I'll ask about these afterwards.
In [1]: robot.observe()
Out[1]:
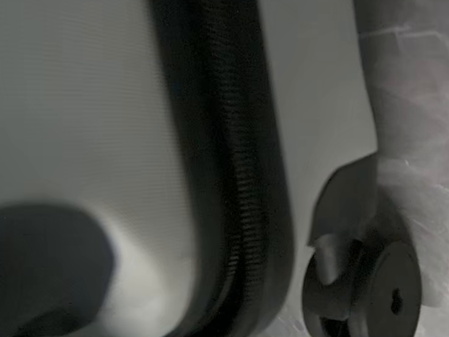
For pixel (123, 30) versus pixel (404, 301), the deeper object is pixel (404, 301).
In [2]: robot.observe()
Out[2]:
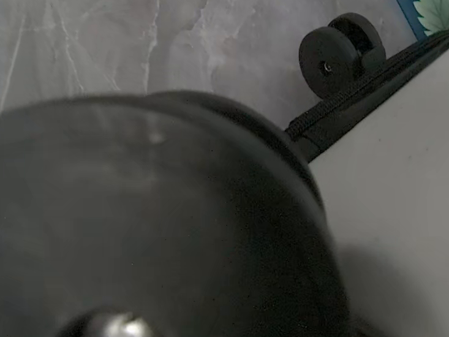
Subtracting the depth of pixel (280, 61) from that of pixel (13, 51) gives -0.065 metres.
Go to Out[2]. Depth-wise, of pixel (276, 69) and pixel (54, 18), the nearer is pixel (54, 18).
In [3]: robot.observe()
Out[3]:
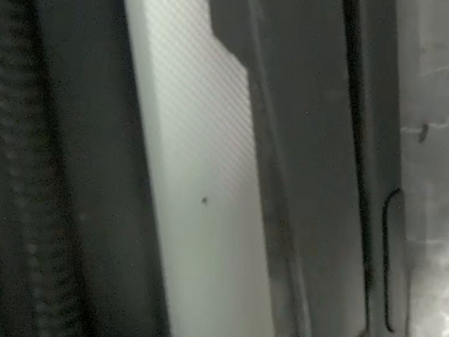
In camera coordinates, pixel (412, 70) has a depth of 0.118 metres.
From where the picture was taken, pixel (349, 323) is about 0.077 metres away.
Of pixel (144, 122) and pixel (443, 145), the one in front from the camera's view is pixel (144, 122).
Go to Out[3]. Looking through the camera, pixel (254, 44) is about 0.064 metres away.
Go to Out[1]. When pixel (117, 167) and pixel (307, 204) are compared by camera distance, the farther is pixel (307, 204).
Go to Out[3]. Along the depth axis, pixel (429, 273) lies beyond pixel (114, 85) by 0.047 metres.
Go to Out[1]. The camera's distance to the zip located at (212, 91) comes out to 0.120 metres.
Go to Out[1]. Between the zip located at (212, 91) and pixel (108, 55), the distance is 0.028 metres.
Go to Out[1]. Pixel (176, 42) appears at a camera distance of 0.117 metres.
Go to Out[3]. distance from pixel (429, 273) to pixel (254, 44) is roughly 0.101 metres
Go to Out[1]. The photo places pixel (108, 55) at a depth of 0.108 metres.
